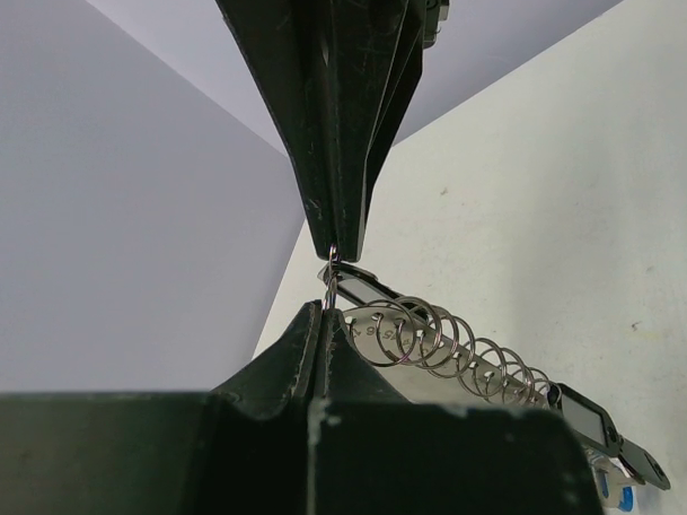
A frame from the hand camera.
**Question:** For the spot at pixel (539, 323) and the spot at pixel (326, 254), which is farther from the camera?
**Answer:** the spot at pixel (539, 323)

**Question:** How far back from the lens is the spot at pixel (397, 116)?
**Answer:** 6.2 inches

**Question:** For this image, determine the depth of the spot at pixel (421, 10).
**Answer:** 5.5 inches

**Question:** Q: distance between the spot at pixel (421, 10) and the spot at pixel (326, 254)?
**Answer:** 3.3 inches

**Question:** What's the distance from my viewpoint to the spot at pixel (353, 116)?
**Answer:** 4.8 inches

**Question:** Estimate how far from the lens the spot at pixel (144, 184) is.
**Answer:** 28.8 inches

